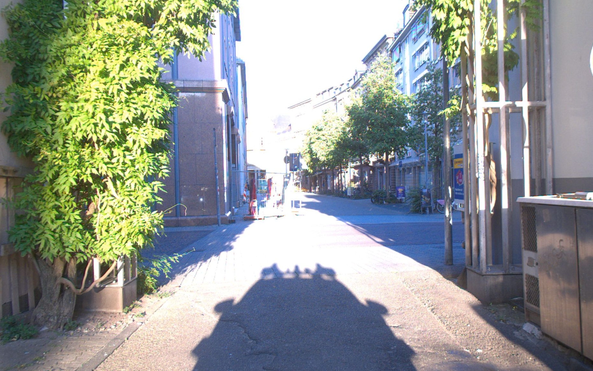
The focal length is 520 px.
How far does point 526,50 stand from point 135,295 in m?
5.64

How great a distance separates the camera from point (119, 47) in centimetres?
589

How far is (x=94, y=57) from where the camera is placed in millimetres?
5875

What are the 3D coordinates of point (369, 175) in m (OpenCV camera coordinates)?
(10.81, -1.43, 76.20)

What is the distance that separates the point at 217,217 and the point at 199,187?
134cm

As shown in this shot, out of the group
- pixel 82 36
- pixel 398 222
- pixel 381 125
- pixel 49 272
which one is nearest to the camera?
pixel 49 272

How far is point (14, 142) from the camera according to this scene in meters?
5.62

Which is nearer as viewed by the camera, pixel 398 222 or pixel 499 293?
pixel 499 293

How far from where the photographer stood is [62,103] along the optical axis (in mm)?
5776

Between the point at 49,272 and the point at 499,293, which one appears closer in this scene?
the point at 49,272

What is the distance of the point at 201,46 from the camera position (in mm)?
6735

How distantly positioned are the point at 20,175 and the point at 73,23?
1.82 m

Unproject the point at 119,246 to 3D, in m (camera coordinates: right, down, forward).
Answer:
(-1.92, 0.63, 5.64)

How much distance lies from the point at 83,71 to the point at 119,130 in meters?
0.72

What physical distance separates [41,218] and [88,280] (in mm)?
1138

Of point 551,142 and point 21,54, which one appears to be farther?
point 551,142

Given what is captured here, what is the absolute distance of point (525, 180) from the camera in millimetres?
7121

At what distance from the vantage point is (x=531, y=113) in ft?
20.4

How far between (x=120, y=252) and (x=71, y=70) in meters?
2.01

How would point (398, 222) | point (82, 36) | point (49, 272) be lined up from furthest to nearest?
point (398, 222) > point (82, 36) > point (49, 272)

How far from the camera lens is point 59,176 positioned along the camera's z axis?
18.1 feet

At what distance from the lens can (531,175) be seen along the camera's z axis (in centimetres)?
624

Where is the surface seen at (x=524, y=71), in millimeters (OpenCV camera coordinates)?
(3017, -1434, 6772)
